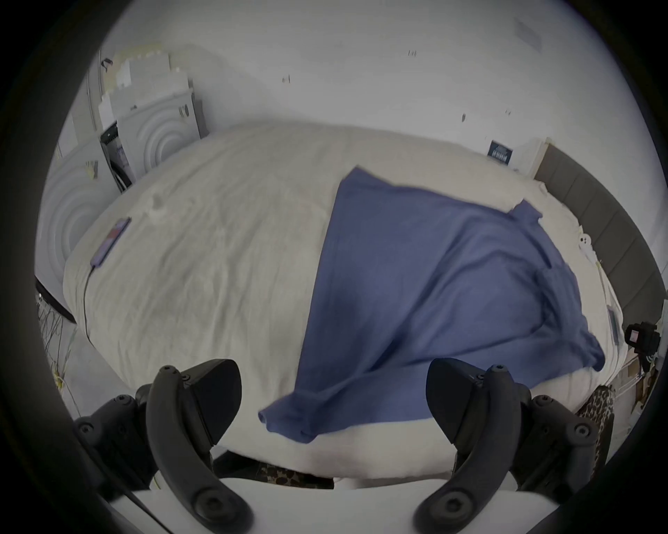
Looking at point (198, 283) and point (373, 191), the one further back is point (373, 191).
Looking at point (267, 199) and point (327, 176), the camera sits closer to point (267, 199).
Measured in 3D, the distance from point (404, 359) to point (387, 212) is 9.8 inches.
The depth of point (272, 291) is 9.3 inches.
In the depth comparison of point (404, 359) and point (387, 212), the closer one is point (404, 359).
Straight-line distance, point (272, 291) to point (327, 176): 11.7 inches.
